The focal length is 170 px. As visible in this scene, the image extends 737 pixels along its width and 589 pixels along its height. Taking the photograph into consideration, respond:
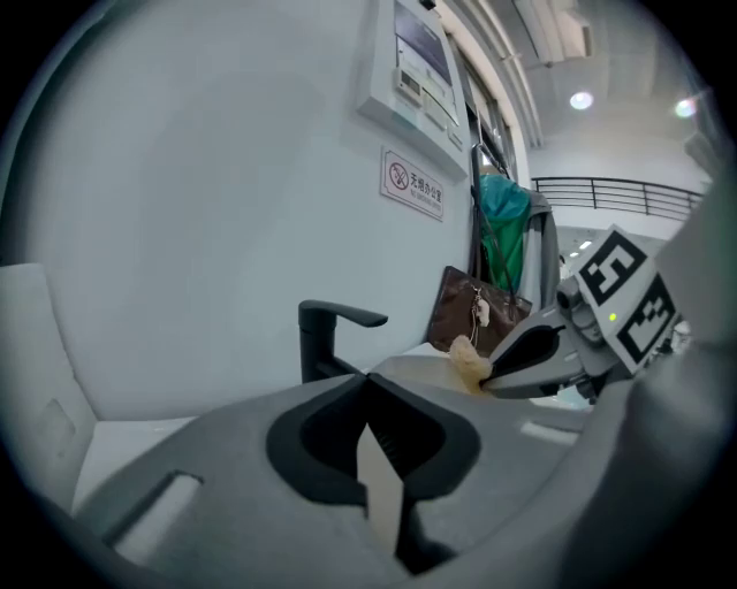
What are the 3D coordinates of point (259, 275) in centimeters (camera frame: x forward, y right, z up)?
(22.1, -15.1, 2.3)

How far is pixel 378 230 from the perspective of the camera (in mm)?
339

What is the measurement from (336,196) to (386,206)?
116 mm

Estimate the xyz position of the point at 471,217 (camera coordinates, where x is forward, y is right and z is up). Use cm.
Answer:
(52.6, 36.0, 25.8)

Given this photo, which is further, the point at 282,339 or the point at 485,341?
the point at 485,341

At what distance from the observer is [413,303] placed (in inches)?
17.57

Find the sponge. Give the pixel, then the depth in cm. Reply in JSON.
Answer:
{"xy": [468, 359], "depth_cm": 16.1}

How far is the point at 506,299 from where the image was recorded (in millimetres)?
475

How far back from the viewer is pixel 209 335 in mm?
183

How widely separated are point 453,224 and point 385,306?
370mm

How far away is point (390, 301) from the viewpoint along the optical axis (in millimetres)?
393

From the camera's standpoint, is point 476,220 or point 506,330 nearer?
point 506,330

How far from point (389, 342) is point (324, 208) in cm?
32.4

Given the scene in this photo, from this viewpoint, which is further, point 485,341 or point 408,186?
point 485,341

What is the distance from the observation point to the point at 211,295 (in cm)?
18.2

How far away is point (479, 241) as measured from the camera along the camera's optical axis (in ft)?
1.703

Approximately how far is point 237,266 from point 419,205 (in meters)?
0.413

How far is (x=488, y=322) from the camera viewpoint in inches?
17.71
